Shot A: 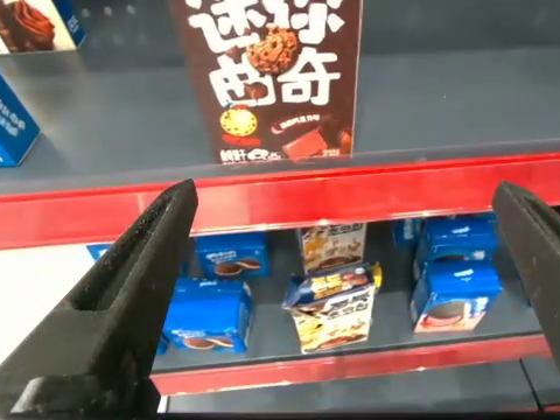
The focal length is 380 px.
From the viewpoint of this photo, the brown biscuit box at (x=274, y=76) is 8.3 in away.
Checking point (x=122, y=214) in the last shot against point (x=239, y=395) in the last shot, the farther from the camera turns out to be point (x=239, y=395) in the last shot.
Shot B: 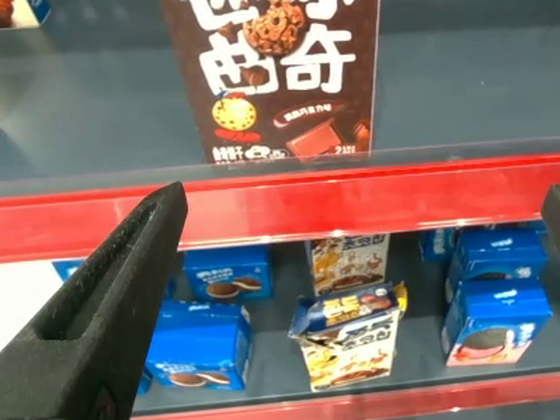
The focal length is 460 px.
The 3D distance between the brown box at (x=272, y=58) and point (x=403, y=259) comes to 21.1 in.
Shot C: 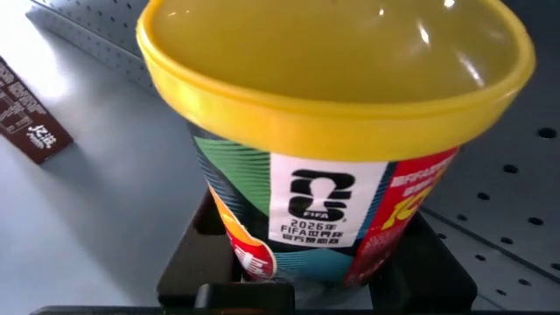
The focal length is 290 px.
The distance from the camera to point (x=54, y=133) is 12.0 in.
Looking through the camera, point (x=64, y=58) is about 17.3 in away.
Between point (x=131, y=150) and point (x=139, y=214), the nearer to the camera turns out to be point (x=139, y=214).
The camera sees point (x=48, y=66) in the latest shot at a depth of 16.9 in.
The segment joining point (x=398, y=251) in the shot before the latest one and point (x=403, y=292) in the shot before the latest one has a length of 8.7 in.
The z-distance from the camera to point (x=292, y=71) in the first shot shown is 8.2 in.
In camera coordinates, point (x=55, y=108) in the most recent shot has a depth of 14.7 in.
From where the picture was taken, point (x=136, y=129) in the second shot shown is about 11.4 in away.
